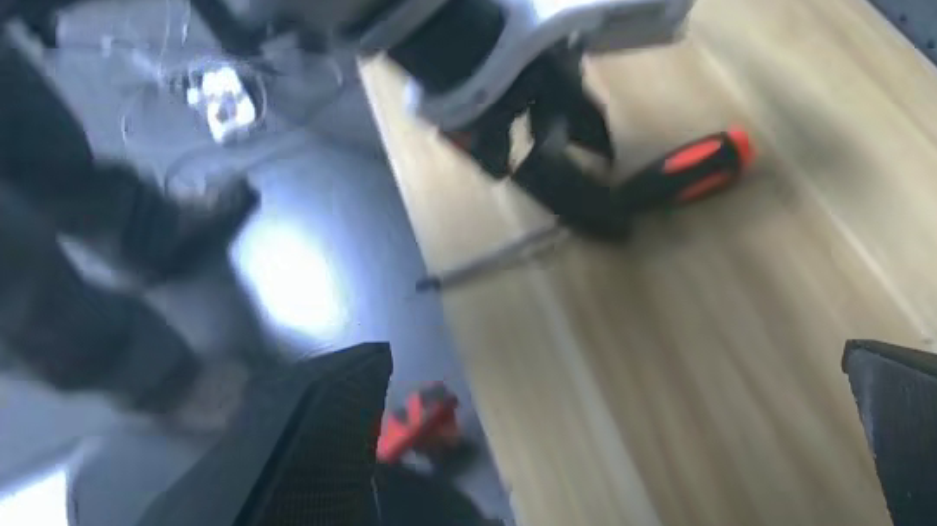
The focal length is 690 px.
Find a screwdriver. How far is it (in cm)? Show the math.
Pixel: (705, 166)
Edge pixels: (620, 200), (752, 147)
Apparent size = √((752 − 620)² + (200 − 147)²) = 142 px
Actual size ≈ 7.1 cm
Distance from the camera = focal length × actual size / apparent size = 690 × 7.1 / 142 = 34.5 cm
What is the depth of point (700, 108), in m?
0.373
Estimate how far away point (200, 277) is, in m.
1.185
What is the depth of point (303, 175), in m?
1.264
